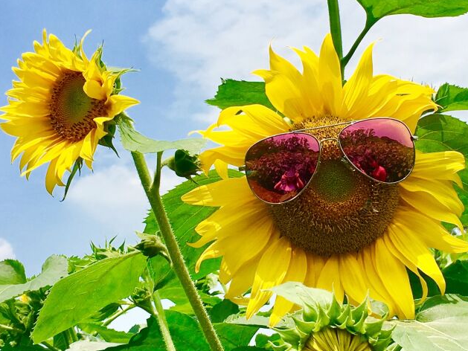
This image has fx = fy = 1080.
| viewer distance to the sunglasses | 33.9 inches. |
| the sunglasses frame depth | 34.5 inches. |
| camera range to point (x=103, y=279) | 33.6 inches. |
| distance from camera to the pink mirrored lens at pixel (x=281, y=166) | 33.9 inches. |
| distance from camera to the sunflower at pixel (x=337, y=197) | 35.5 inches. |
| distance camera to point (x=416, y=207) | 35.5 inches. |
| Euclidean distance the sunglasses at pixel (x=305, y=149) to point (x=103, y=279) | 7.5 inches. |
